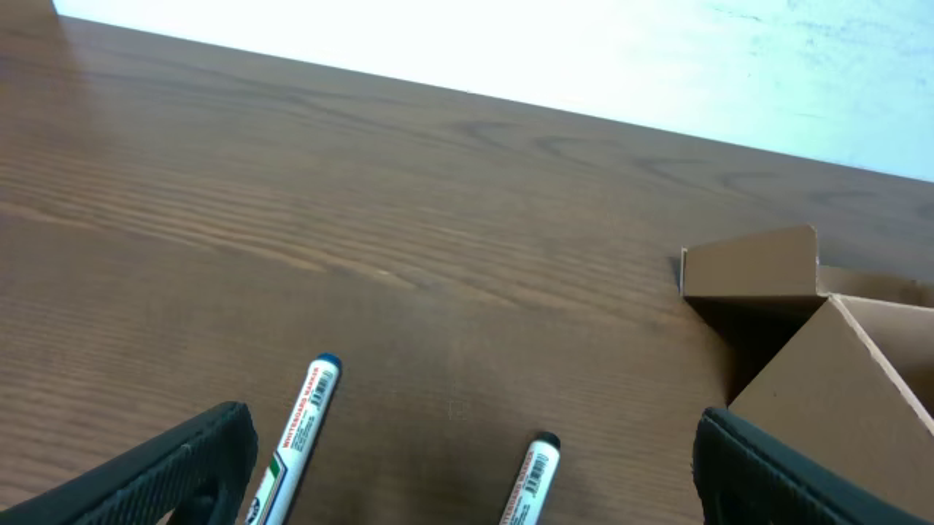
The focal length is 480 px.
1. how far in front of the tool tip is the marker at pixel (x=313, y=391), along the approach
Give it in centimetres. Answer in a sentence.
Only counting the approach direction, the marker at pixel (x=313, y=391) is forward of the fingertip plane by 11.4 cm.
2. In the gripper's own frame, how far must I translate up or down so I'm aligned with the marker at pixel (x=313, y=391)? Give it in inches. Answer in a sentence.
The TCP, moving up or down in the gripper frame to center on the marker at pixel (x=313, y=391), needs to go 3.6 in down.
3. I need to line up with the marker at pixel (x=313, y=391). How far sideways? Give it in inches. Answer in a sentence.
Laterally, the marker at pixel (x=313, y=391) lies away from the gripper tips by 3.1 in to the left.
